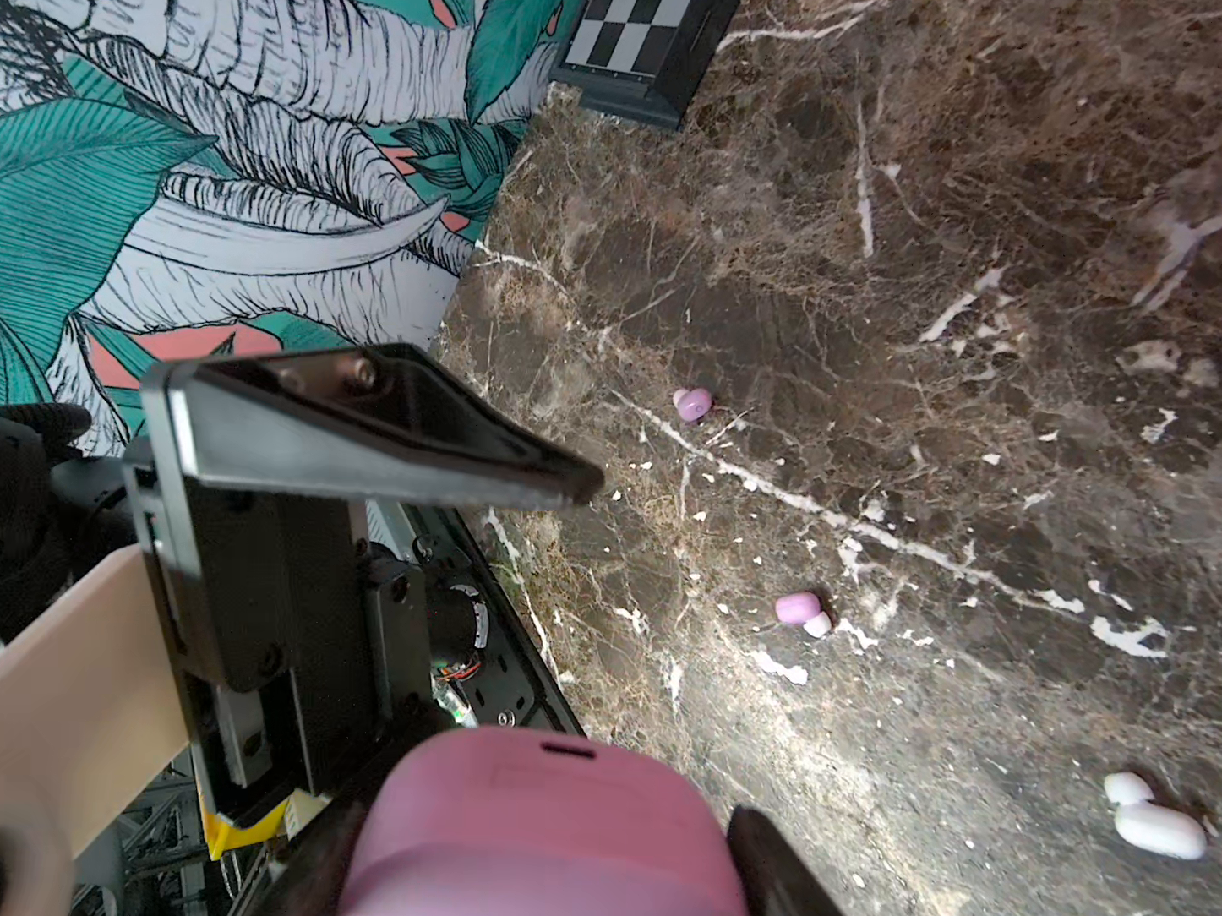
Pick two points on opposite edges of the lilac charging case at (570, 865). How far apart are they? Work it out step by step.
Physical size ~ 5.1 cm
Endpoints: (351, 865), (733, 865)
Size in pixels = 733 - 351 = 382 px
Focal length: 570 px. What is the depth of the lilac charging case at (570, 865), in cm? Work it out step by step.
Depth = focal length * physical size / size in pixels = 570 * 5.1 / 382 = 7.6 cm
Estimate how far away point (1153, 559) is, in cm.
21.3
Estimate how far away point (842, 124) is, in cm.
31.8
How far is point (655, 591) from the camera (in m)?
0.375
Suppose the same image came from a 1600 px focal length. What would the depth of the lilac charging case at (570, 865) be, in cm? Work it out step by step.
Depth = focal length * physical size / size in pixels = 1600 * 5.1 / 382 = 21.4 cm
